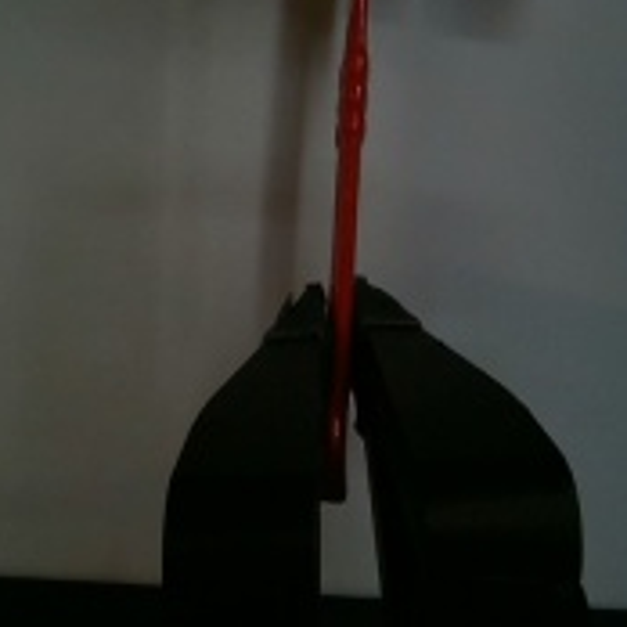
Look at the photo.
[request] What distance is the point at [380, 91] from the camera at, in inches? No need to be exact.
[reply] 7
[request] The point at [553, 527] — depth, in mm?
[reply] 73
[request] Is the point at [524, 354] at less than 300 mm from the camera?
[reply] Yep
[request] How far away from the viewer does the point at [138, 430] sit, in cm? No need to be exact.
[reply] 18
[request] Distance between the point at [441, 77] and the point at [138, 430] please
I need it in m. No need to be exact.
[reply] 0.13
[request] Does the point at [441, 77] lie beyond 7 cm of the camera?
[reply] Yep
